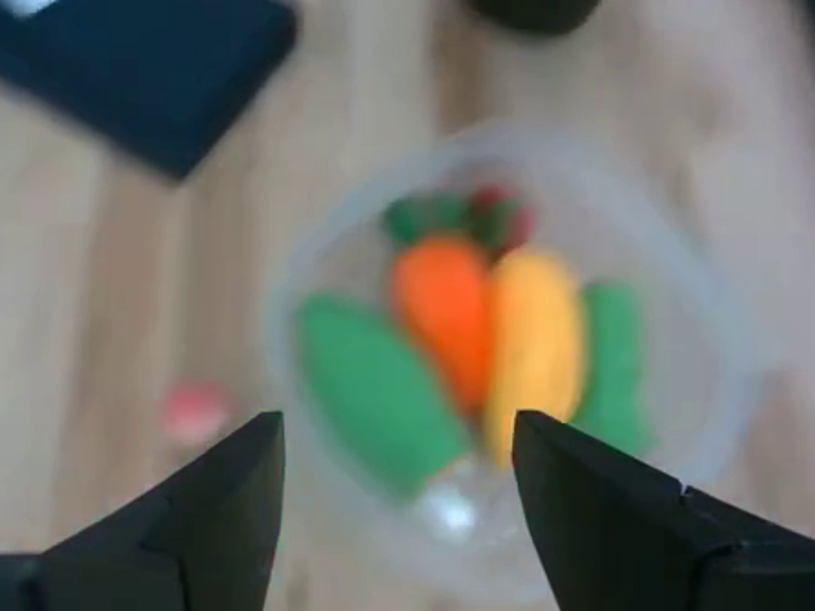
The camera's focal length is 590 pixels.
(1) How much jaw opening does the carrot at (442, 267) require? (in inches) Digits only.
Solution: 1.3
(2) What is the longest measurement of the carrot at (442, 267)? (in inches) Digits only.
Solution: 2.4
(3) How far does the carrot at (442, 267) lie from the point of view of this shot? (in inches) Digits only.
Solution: 9.4
